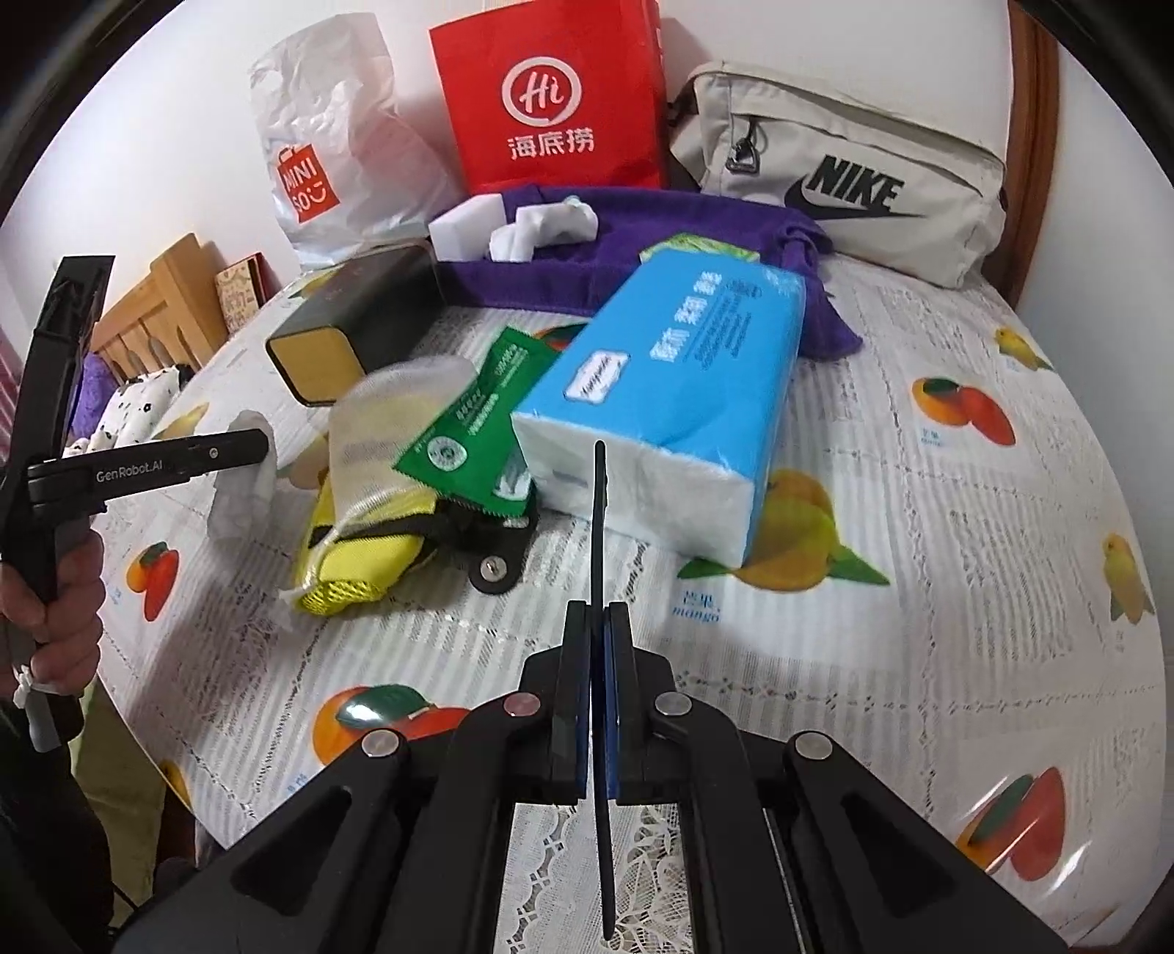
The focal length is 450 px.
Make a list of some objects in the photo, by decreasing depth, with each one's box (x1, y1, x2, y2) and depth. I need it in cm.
1. white sponge block: [429, 194, 506, 261]; 32.0 cm
2. green packet: [640, 233, 760, 263]; 29.1 cm
3. purple towel: [438, 186, 862, 360]; 27.0 cm
4. black box: [266, 241, 444, 406]; 23.4 cm
5. green packet: [395, 328, 558, 517]; 18.2 cm
6. blue tissue pack: [512, 250, 806, 567]; 15.1 cm
7. yellow black pouch: [286, 474, 537, 616]; 14.8 cm

